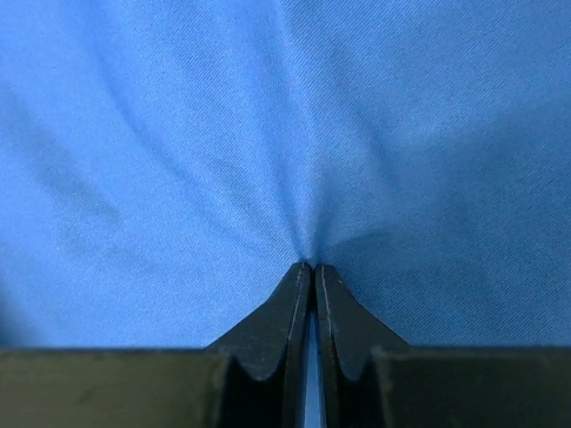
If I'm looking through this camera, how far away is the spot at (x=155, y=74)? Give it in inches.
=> 6.1
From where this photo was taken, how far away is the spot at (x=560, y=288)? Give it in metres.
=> 0.142
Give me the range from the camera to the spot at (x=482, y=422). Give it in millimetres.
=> 29
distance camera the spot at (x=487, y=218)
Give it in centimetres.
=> 14.1
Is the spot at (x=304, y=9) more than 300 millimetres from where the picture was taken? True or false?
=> false
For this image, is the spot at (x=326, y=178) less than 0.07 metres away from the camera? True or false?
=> false
